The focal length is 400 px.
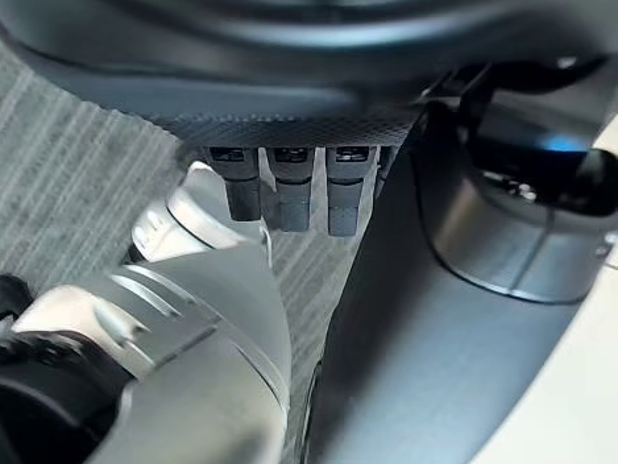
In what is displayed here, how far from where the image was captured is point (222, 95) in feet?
0.20

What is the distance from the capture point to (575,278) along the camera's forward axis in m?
0.05

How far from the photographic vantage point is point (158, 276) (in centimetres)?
21.0

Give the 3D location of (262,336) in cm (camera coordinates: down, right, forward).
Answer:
(5.6, -2.4, 21.7)

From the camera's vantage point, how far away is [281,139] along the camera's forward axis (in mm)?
102

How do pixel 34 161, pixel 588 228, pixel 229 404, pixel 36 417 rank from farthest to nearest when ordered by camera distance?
1. pixel 34 161
2. pixel 229 404
3. pixel 36 417
4. pixel 588 228

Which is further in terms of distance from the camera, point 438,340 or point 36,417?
point 36,417

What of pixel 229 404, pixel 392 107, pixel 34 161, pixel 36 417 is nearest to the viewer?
pixel 392 107

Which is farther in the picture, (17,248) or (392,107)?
(17,248)

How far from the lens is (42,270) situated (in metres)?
0.63

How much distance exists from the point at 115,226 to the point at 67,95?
19.4 cm

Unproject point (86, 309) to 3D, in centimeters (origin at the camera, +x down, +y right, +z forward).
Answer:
(3.3, -9.5, 17.6)

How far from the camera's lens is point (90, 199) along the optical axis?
0.61 metres

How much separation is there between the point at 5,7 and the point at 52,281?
0.70 m

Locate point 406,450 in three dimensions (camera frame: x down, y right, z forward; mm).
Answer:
(40, 18, 75)

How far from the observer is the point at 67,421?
0.12 m

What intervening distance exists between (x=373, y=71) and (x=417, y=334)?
39 millimetres

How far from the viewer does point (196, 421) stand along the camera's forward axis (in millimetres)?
153

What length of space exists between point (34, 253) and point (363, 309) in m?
0.69

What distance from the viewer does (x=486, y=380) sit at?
6.4 centimetres

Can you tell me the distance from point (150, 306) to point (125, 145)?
473 mm

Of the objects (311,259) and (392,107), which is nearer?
(392,107)
